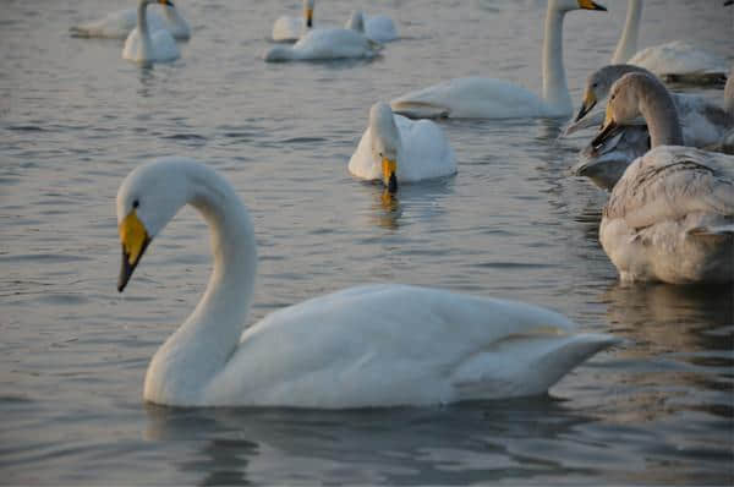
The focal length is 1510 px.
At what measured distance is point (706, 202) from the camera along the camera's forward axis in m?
7.37

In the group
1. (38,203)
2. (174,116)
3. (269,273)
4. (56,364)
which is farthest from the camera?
(174,116)

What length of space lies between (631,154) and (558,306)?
8.65ft

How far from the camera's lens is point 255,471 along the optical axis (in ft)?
17.8

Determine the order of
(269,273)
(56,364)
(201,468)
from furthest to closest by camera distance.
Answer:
1. (269,273)
2. (56,364)
3. (201,468)

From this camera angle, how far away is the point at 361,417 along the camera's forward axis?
5.87m

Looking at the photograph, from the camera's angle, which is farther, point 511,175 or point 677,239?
point 511,175

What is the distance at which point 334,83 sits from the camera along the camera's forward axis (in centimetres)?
1817

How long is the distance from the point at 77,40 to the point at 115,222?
14194mm

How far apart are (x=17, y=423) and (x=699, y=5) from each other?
21851mm

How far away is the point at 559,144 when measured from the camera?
13297 millimetres

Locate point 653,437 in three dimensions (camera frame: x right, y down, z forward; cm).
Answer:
(106, 72, 562)

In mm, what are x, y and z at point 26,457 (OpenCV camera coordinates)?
(-1258, 788, 5590)

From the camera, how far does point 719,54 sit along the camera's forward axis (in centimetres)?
1977

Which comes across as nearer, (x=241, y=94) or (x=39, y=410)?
(x=39, y=410)

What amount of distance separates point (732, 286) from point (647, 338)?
1.08m

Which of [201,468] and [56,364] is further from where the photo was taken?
[56,364]

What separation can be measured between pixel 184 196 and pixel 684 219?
291 cm

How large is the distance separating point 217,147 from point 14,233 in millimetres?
3785

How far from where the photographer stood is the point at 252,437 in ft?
18.7

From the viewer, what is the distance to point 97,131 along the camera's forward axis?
46.3ft

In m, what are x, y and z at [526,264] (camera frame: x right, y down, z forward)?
(0.90, 0.12, 8.58)

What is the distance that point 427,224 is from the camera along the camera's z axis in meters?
9.92
